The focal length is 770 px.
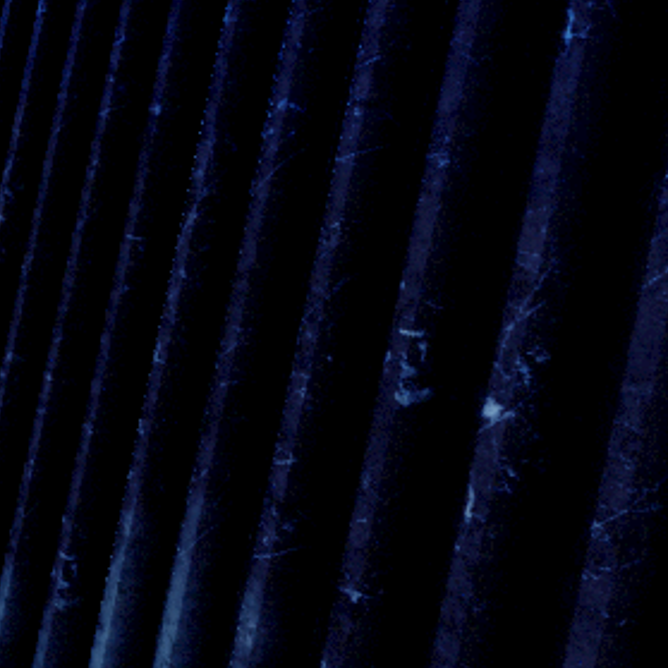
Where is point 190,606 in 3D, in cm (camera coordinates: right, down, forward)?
(-78, 138, 442)

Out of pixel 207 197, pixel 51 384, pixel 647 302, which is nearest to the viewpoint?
pixel 647 302

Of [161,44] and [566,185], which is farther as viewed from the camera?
[161,44]

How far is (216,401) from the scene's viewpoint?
13.9 ft

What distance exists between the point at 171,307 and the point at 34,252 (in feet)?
4.78

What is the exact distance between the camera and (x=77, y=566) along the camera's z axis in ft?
16.5

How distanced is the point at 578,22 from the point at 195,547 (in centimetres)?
323

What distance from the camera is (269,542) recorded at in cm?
404

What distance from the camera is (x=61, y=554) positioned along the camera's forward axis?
503 centimetres

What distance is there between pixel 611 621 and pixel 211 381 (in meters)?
2.20

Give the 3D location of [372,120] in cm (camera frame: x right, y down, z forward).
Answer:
(19, -105, 362)

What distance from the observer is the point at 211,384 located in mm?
4311

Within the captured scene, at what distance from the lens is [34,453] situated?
5201 millimetres

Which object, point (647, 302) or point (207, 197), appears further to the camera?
point (207, 197)

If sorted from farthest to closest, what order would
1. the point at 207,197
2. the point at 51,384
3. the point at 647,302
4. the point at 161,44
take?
the point at 51,384
the point at 161,44
the point at 207,197
the point at 647,302

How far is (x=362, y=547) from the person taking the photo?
12.2 ft

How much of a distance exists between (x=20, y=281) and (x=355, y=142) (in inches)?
115

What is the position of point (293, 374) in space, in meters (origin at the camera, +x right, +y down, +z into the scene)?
(-0.21, 0.17, 3.92)

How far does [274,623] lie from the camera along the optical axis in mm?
4118

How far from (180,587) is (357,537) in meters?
1.22

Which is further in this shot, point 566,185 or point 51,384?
point 51,384

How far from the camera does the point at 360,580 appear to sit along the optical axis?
374 cm

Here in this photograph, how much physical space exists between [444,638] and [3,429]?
3.43 m
